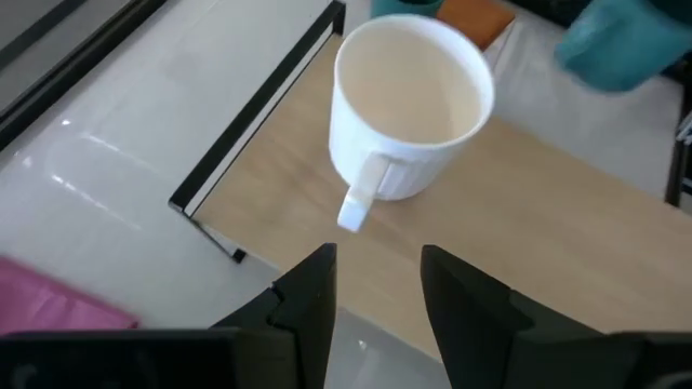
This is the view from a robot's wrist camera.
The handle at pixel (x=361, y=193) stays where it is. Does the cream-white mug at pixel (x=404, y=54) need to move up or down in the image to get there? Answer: down
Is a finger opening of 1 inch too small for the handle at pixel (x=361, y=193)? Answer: no
